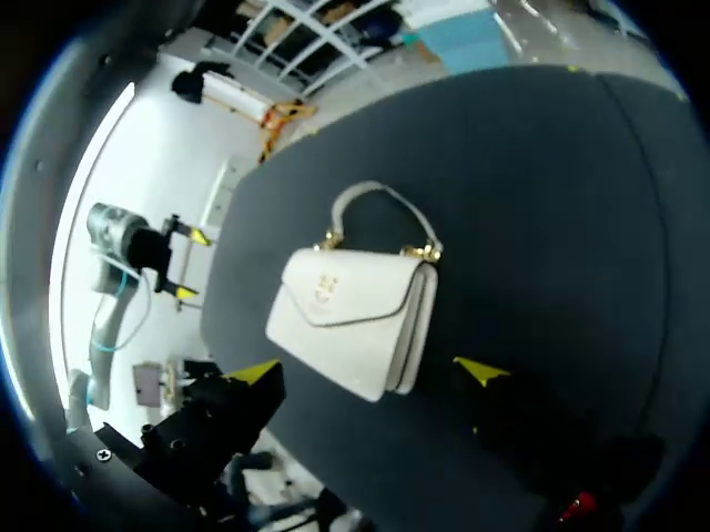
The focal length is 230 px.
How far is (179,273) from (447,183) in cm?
275.3

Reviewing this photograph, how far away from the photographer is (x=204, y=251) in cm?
211.4

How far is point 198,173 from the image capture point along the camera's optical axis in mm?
1977

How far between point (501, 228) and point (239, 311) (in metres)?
0.575

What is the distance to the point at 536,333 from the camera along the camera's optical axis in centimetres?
16.1

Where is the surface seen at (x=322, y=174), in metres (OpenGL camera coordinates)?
(-0.084, 0.196, -0.423)

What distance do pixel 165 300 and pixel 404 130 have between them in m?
2.780

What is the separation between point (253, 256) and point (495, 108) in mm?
579

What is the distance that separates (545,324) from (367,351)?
0.160m

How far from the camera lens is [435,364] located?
214mm

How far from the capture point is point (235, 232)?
0.691 metres

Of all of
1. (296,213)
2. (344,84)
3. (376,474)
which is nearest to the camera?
(376,474)

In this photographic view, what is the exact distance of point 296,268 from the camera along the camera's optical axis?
29.5 centimetres

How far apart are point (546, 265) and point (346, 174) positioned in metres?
0.326

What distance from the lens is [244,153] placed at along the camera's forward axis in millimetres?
2378

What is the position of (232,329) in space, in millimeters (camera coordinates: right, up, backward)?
(-350, -143, -539)

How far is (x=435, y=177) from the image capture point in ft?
0.858

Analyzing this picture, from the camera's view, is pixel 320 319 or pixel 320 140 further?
pixel 320 140

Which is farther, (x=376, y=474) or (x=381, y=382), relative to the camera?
(x=376, y=474)

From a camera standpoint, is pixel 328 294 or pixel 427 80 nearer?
pixel 328 294

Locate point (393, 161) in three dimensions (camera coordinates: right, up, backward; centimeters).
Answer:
(4.0, 16.6, -31.2)

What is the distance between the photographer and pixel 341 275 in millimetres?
240

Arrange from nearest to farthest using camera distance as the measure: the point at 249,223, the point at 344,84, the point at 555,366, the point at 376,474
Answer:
the point at 555,366
the point at 376,474
the point at 249,223
the point at 344,84
